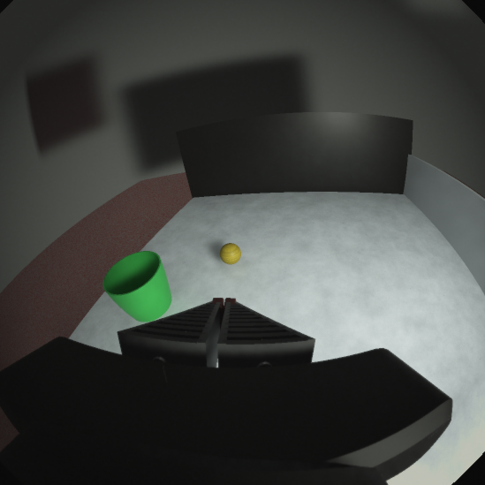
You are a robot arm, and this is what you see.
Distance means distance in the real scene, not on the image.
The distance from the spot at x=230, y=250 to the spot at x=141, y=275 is 24 cm.
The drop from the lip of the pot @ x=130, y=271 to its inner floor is 10 cm.
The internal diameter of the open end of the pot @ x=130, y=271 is 14 cm.
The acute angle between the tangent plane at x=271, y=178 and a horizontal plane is 90 degrees.
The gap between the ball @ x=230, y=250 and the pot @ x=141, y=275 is 15 cm.
